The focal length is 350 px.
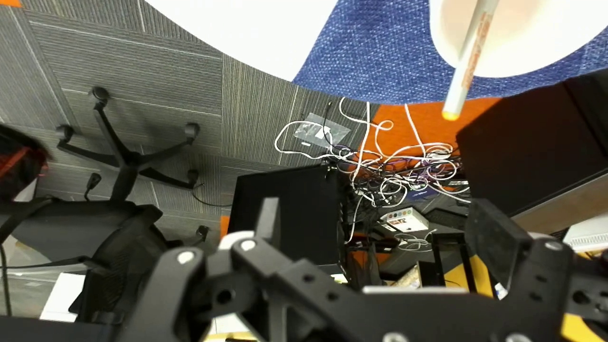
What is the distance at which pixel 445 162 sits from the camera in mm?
1624

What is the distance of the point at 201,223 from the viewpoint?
2280 mm

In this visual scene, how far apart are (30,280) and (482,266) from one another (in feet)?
12.897

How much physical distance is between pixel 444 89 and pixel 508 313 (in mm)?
291

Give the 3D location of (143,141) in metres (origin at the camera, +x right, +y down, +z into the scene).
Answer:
(-0.744, -0.138, 1.592)

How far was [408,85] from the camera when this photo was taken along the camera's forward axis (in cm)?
32.9

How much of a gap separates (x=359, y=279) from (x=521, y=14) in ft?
6.613

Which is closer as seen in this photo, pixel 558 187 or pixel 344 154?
pixel 558 187

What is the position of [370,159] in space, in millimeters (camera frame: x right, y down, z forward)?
(304, -56, 1655)

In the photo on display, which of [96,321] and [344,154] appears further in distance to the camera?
[344,154]

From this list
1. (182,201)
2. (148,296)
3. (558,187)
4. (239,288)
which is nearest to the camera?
(148,296)

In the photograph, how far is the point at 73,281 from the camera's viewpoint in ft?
9.893

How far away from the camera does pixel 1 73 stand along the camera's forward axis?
4.253 ft

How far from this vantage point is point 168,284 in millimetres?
95

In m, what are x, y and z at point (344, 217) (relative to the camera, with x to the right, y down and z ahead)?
(0.174, 0.213, 1.622)

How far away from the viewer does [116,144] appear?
141.9cm

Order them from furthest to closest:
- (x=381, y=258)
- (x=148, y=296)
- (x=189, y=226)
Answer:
(x=381, y=258)
(x=189, y=226)
(x=148, y=296)

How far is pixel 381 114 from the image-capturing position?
141.4 centimetres

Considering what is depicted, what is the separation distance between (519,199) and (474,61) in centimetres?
111.5

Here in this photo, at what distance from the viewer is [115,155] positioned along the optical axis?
1.443m

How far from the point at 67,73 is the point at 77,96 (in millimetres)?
116

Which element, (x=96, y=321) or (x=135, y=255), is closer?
(x=96, y=321)

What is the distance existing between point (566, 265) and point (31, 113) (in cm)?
186.1
